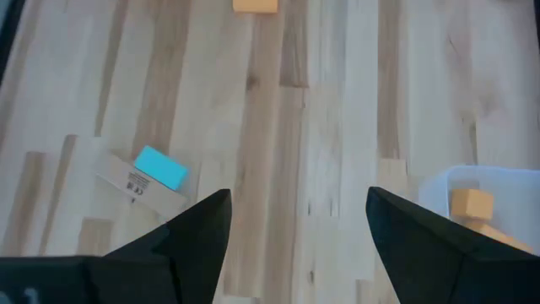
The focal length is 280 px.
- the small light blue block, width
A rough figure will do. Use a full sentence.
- To fit around the small light blue block, the fingers should spread 3 centimeters.
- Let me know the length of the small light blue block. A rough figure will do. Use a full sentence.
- Measured end to end, the small light blue block is approximately 6 centimeters.
